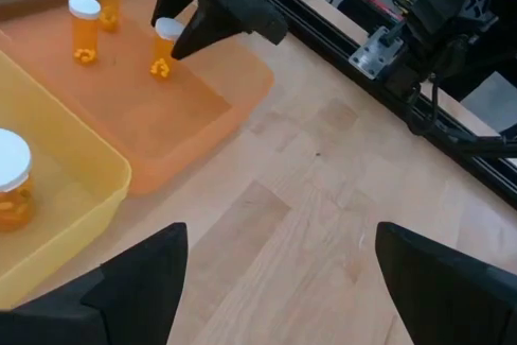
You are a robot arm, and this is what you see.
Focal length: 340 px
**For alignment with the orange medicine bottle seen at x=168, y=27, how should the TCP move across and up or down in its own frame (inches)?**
left: 3.7 inches / up: 3.2 inches

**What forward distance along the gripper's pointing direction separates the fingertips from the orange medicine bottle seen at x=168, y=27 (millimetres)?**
271 millimetres

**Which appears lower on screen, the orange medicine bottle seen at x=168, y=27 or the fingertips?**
the fingertips

